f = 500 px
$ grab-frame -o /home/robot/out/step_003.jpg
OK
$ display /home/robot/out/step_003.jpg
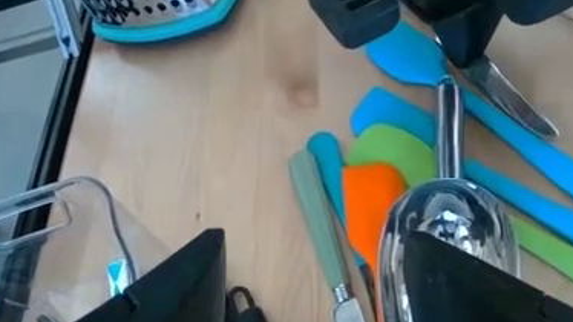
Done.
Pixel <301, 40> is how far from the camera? Maybe 40.5 centimeters.
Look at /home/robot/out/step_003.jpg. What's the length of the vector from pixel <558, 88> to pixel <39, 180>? Straight line: 40.7 centimeters.
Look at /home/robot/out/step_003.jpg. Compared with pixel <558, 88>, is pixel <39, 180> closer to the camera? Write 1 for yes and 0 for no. 0
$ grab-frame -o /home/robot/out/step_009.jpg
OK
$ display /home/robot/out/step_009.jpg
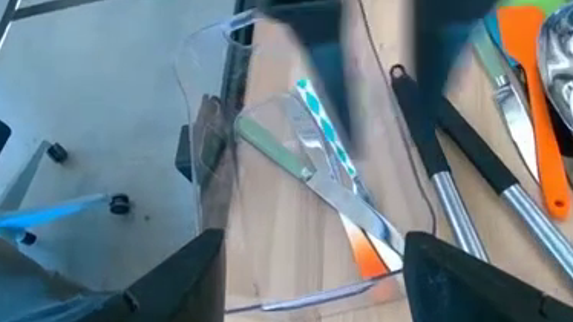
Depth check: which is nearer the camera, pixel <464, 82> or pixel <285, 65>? Pixel <464, 82> is the nearer one.
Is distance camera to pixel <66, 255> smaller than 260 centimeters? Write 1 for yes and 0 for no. 1
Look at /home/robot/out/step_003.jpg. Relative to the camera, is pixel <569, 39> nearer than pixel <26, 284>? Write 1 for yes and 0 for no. 1
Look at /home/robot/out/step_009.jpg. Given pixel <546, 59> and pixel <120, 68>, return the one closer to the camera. Looks like pixel <546, 59>.
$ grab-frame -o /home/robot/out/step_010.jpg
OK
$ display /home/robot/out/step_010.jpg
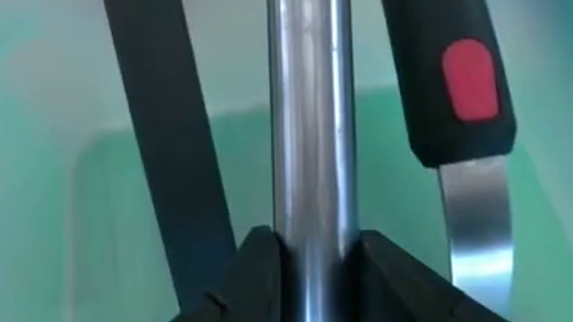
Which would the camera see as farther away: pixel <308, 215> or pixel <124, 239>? Pixel <124, 239> is further.
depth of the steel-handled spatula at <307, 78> Maybe 9.7 centimeters.
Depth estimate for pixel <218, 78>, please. Its depth is about 18.5 centimeters.
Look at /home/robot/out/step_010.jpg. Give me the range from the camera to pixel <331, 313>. The camera is 9.4 centimeters from pixel <331, 313>.
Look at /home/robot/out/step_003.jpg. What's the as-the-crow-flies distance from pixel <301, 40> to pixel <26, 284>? Around 29.0 centimeters, point to point.
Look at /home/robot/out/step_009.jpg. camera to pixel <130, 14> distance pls Estimated at 203.1 centimeters.
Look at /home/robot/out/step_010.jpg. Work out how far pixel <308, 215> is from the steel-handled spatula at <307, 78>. 2.6 centimeters
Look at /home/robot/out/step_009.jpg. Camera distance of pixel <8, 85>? The depth is 206.7 centimeters.
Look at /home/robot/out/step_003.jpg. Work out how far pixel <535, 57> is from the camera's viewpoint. Approximately 33.0 centimeters.
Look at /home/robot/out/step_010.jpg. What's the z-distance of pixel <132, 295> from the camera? I'd estimate 15.8 centimeters.
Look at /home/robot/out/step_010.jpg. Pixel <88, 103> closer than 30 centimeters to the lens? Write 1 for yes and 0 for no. 1
